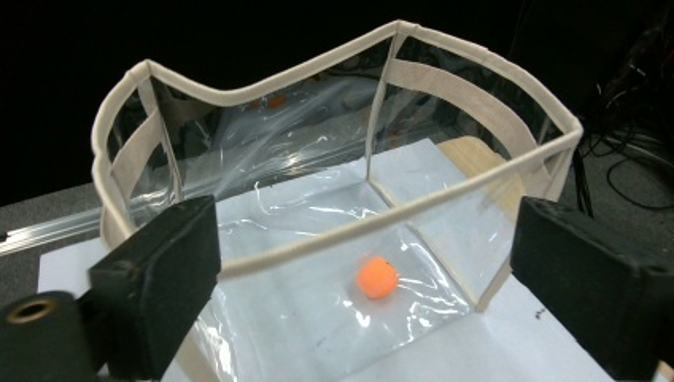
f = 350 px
* **width of the orange ball located at (377, 274) (mm):** 39
